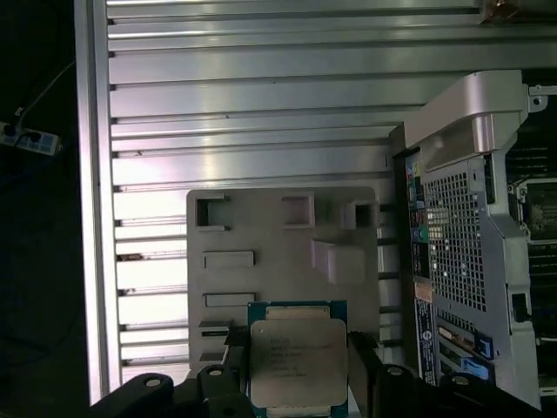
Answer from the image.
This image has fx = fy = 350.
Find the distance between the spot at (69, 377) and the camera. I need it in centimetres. 116.6 cm
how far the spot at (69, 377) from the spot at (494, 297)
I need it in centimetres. 135.9 cm
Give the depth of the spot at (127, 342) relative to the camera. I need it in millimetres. 392 mm
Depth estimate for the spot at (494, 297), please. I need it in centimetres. 25.0 cm
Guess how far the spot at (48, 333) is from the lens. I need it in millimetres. 1167 mm
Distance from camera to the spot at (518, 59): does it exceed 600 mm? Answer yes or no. no
